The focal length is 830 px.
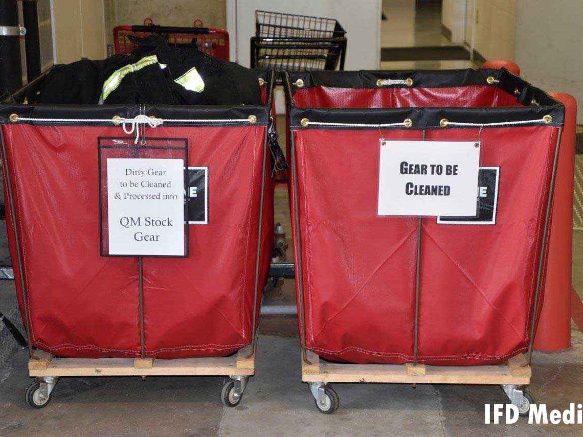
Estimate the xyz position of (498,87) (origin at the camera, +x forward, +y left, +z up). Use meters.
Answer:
(3.79, -0.94, 0.60)

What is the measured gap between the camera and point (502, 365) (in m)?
3.10

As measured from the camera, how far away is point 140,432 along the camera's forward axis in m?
2.98

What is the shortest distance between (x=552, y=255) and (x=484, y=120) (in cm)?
95

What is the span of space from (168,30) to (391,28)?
33.6ft

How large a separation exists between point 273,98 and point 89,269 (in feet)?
3.20

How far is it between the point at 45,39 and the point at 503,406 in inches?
151

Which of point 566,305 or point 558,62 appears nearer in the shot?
point 566,305

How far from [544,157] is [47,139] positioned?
170cm

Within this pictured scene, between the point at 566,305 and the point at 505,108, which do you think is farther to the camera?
the point at 566,305

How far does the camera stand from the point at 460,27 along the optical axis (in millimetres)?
12724

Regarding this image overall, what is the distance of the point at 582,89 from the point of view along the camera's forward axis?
749 centimetres

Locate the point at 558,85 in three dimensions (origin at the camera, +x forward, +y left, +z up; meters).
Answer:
(7.80, -2.50, 1.25)

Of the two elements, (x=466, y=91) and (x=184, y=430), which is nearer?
(x=184, y=430)

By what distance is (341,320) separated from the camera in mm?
2998

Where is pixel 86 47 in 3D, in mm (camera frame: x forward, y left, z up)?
(6565, 1623, 1353)

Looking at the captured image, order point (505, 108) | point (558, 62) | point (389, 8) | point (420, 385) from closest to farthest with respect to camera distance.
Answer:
point (505, 108) < point (420, 385) < point (558, 62) < point (389, 8)

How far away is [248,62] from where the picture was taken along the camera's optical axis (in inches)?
313

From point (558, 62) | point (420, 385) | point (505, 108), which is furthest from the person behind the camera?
point (558, 62)

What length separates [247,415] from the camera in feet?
10.2

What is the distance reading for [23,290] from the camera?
3.04 m

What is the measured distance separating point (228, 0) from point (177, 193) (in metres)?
5.28

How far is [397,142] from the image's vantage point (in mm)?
2823
